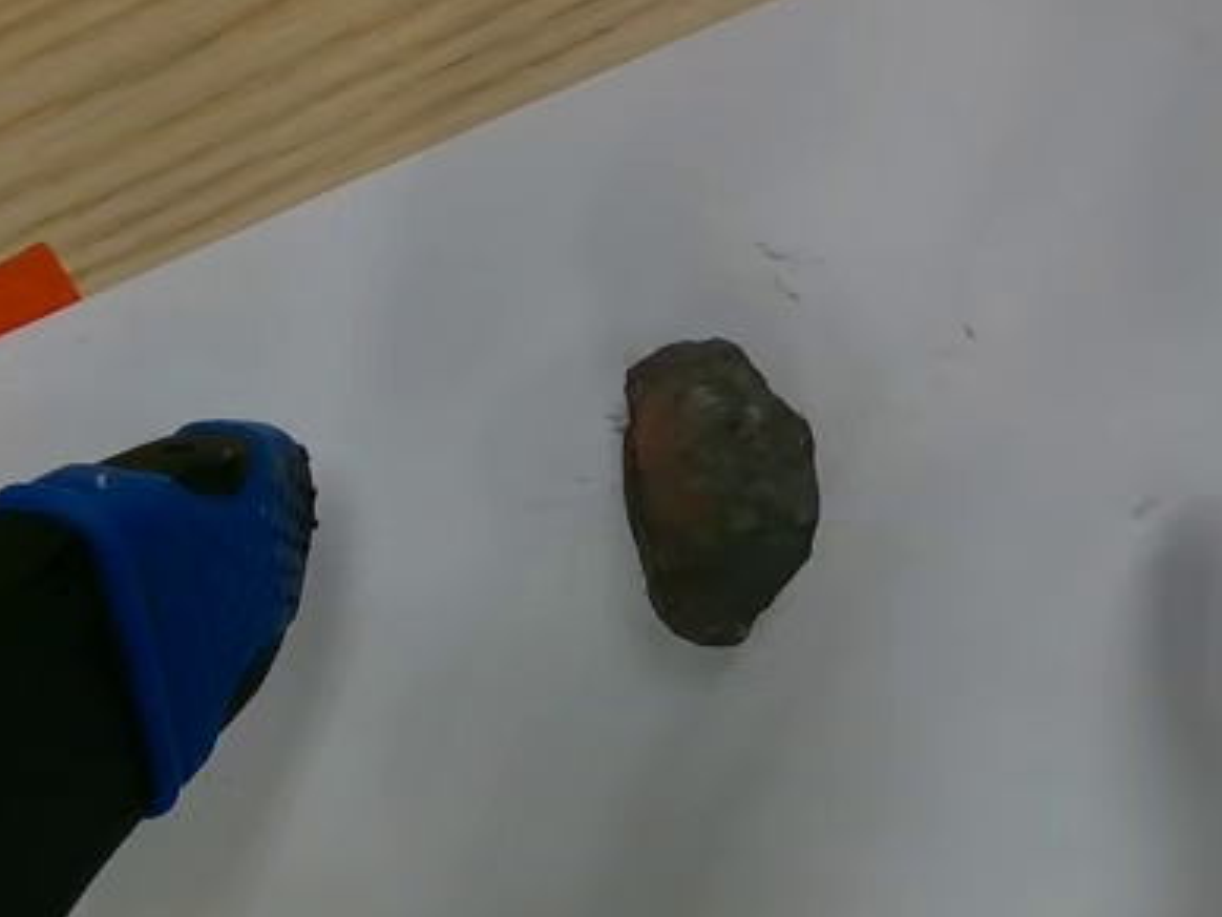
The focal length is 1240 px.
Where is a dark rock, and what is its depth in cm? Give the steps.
Position in the image: (719, 452)
Edges: (721, 341), (721, 644)
Size in pixels = 644 - 341 = 303 px
Real size: about 3.0 cm
Distance from the camera = focal length * real size / size in pixels = 1240 * 3.0 / 303 = 12.3 cm
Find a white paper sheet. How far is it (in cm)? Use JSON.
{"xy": [1166, 174], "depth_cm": 12.4}
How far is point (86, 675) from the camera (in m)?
0.089
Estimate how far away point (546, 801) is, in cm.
14.1
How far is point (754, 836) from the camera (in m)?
0.142
